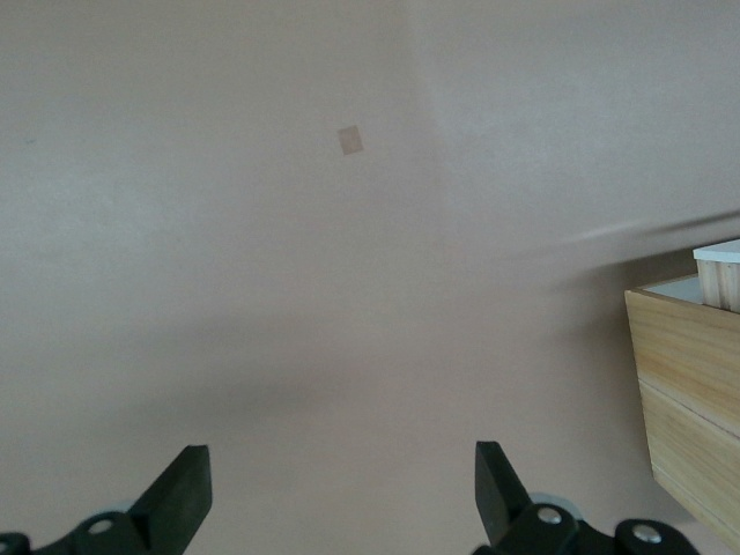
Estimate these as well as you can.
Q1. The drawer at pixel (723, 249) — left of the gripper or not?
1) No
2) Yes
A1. 1)

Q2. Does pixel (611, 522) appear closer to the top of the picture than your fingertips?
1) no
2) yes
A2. 1)

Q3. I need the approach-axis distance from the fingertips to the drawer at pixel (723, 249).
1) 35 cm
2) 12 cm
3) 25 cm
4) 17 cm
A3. 3)

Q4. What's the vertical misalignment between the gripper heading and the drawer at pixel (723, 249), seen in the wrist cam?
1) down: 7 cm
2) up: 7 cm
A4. 2)

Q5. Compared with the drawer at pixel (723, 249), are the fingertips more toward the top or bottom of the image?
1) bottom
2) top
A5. 1)

